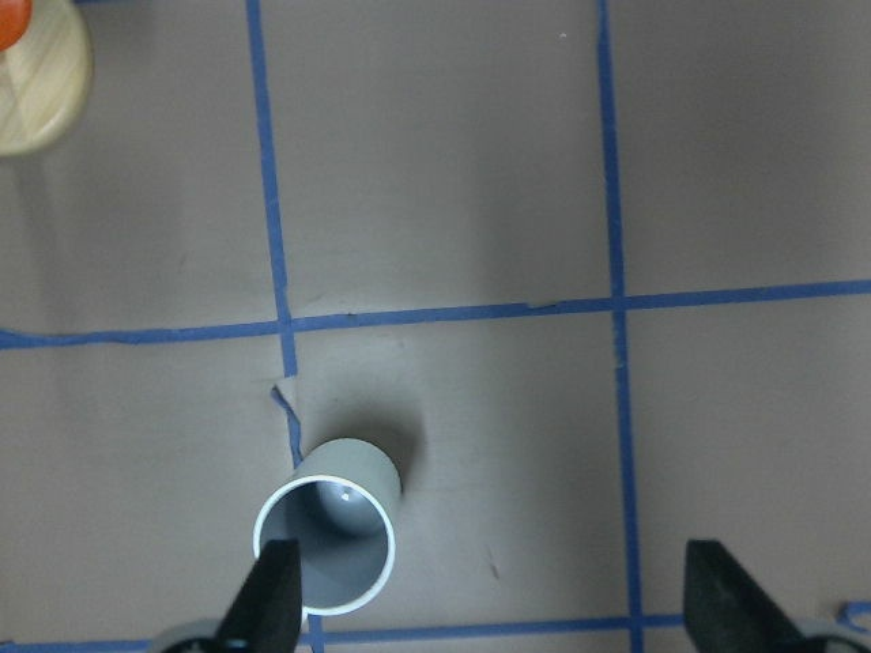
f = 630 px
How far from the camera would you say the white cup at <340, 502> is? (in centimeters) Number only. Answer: 46.2
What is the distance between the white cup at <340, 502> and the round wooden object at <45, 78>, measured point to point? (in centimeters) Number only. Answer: 35.5
